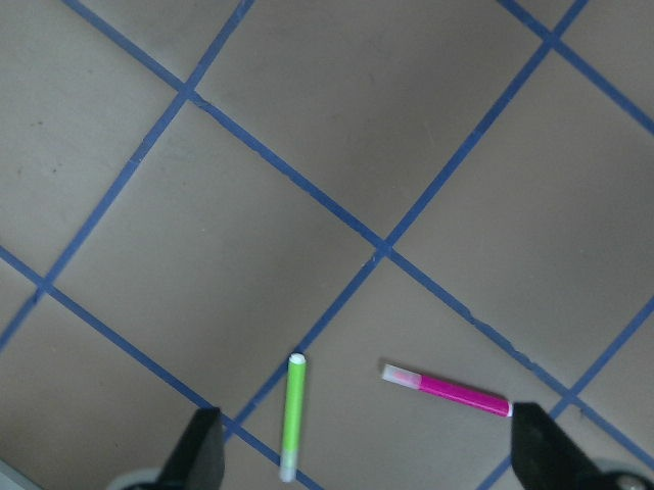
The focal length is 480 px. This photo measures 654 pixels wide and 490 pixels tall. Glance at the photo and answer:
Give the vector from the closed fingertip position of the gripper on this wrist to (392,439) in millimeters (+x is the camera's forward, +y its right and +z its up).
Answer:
(324, 53, -141)

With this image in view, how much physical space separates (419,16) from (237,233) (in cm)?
26.0

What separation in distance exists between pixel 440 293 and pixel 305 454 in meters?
0.22

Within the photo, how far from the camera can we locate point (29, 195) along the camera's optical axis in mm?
462

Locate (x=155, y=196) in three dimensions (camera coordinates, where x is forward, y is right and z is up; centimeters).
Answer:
(45.8, -16.7, 4.7)

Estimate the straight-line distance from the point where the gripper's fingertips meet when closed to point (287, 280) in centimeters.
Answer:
31.1

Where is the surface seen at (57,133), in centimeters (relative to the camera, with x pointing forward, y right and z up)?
(45.3, -25.9, 10.7)

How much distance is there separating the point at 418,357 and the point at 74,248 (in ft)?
1.17

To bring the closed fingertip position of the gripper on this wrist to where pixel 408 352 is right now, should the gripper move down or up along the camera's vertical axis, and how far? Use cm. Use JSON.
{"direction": "down", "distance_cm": 4.9}

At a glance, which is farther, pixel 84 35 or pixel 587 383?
pixel 587 383

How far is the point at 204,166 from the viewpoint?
45.3 cm

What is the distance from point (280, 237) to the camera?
1.509 ft

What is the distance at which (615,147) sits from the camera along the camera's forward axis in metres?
0.44

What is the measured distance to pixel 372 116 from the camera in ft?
1.45

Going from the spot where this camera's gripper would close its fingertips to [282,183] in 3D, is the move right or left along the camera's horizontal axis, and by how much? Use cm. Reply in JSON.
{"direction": "left", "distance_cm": 5.6}

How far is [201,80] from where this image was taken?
0.44 meters

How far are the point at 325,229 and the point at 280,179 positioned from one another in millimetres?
64

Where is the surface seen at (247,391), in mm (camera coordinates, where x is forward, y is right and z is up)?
(483, -83, -149)

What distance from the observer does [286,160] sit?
0.45 meters

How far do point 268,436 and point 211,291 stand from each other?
0.16 m

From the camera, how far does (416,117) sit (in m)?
0.44

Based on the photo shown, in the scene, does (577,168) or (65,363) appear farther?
(65,363)

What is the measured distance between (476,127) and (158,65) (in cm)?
30.0

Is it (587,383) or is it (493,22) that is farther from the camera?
(587,383)

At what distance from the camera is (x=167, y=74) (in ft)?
1.45
